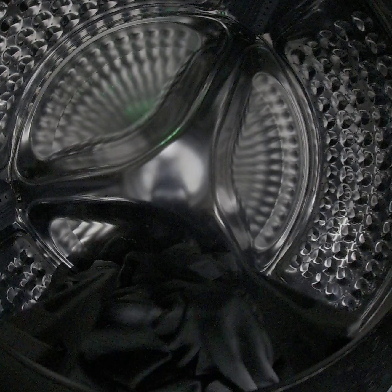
is the surface at (278,89) further away than 40 centimetres from cam
a) Yes b) No
b)

Please compare the surface at (91,166) and the surface at (272,190) and say which is nearer to the camera.
a) the surface at (272,190) b) the surface at (91,166)
b)

Say the depth of the surface at (297,149).
a) 24.8 centimetres b) 43.2 centimetres
a)

I want to know how far the surface at (91,166) is from the surface at (278,89).
a) 29.8 centimetres b) 45.2 centimetres
a)

Need depth of the surface at (267,253) from the camera.
a) 26.4 centimetres b) 12.8 centimetres c) 54.4 centimetres
a)

